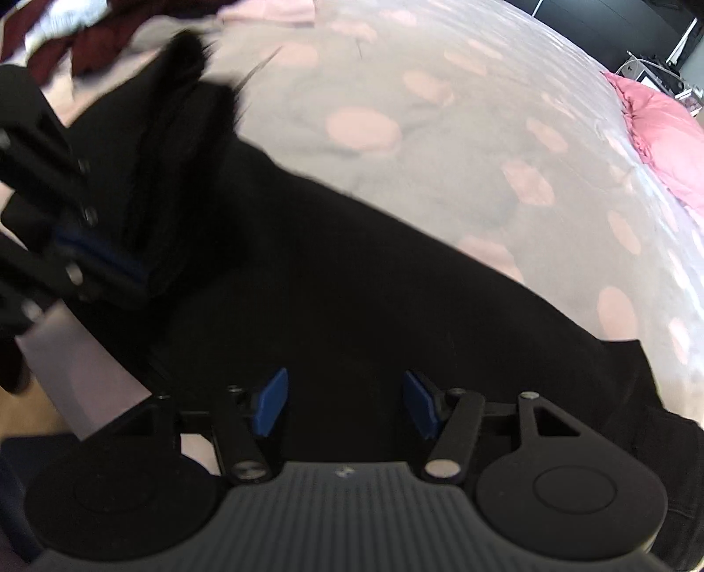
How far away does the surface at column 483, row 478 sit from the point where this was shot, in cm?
5.1 centimetres.
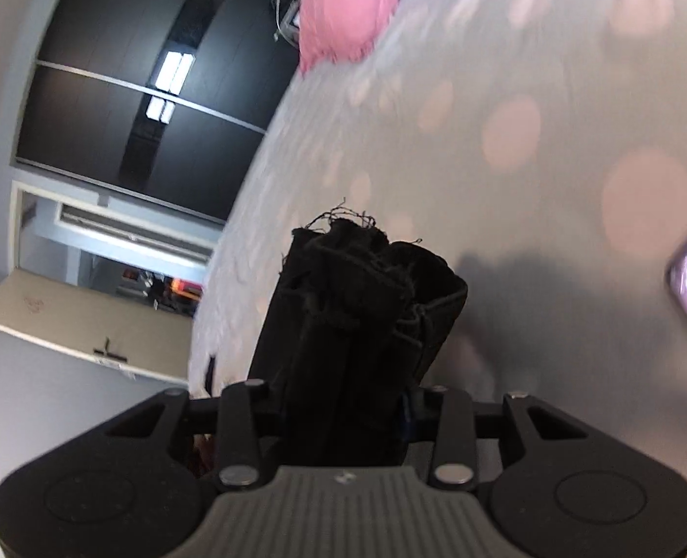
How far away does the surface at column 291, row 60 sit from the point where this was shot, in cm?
199.9 centimetres.
